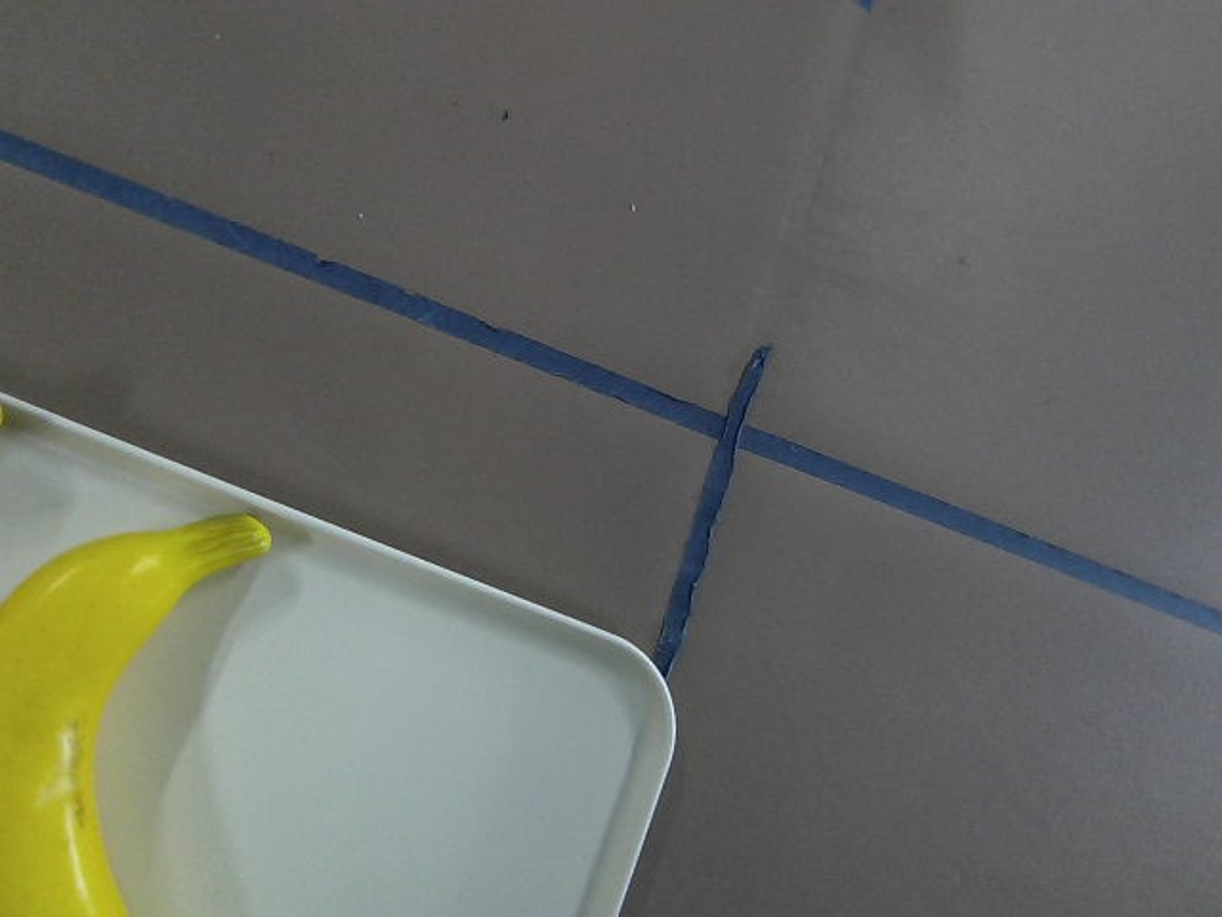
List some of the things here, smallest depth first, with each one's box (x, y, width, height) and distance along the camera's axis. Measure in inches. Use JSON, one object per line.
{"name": "yellow banana", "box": [0, 516, 271, 401], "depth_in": 10.2}
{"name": "white tray", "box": [0, 395, 674, 522], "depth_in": 11.8}
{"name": "blue tape", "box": [0, 130, 722, 307], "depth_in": 12.1}
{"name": "blue tape", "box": [653, 346, 118, 330], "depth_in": 13.7}

